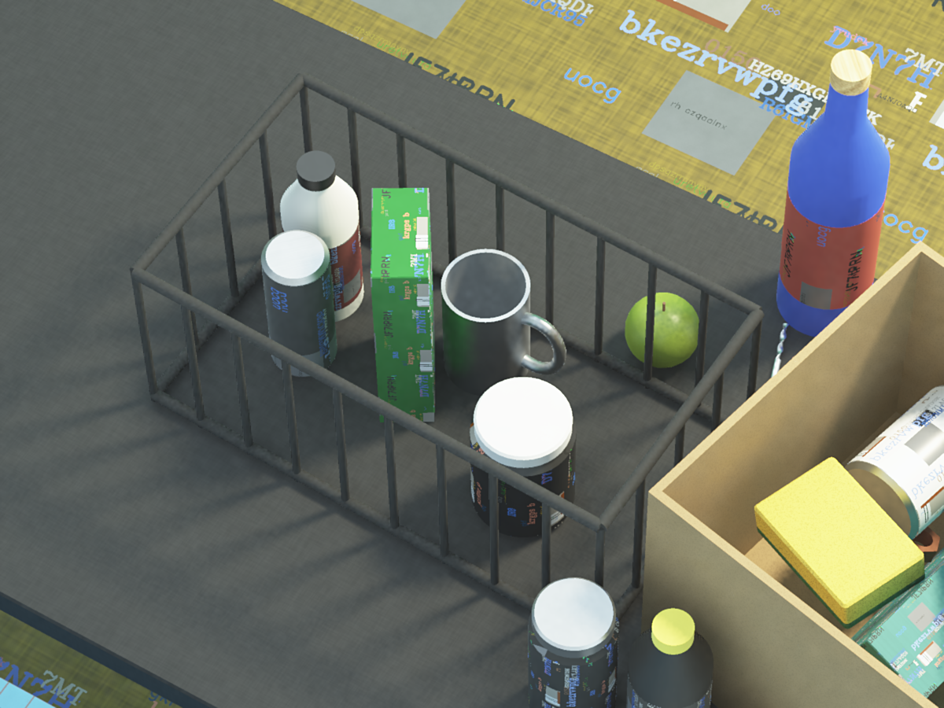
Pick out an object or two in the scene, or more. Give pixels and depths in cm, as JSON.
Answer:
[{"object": "jar", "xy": [525, 447], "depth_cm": 263.9}, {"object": "sponge", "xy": [839, 543], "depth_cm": 254.1}]

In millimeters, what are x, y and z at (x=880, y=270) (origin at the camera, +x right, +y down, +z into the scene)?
(429, -88, 3700)

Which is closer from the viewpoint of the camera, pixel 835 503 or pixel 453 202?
pixel 835 503

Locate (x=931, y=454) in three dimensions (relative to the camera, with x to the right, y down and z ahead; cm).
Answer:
(34.1, 7.4, 261.7)

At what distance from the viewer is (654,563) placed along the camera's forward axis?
2563mm

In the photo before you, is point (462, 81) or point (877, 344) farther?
point (462, 81)

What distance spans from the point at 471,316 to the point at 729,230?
233 millimetres

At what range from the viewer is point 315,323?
275.4cm

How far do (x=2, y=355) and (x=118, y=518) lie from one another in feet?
0.60

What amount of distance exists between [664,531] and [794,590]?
0.22m

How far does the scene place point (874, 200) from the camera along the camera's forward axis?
8.835 feet

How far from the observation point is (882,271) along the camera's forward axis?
3699 millimetres

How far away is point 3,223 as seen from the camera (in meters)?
2.90

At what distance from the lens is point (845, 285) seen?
2771 millimetres

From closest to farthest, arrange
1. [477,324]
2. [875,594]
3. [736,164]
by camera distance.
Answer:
[875,594]
[477,324]
[736,164]

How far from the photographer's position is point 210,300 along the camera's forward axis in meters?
2.86

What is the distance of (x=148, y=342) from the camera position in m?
2.74

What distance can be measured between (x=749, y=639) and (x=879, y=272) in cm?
122.8
